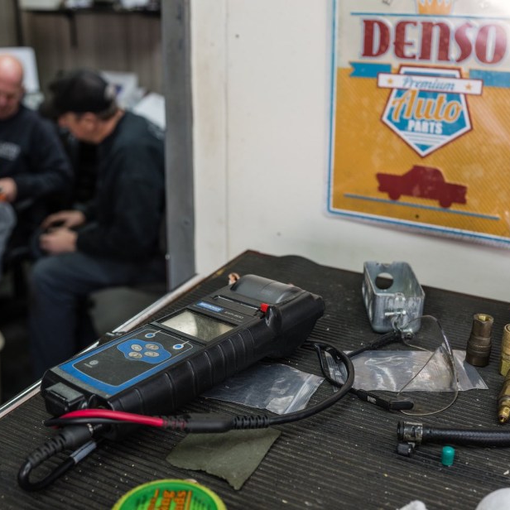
<question>dist the clear plastic bag at (411, 372) to the handheld diagnostic tool at (187, 349)?</question>
<answer>0.222 meters</answer>
<question>Checking: how far is the handheld diagnostic tool from my camera right now?</question>
<answer>0.907 meters</answer>
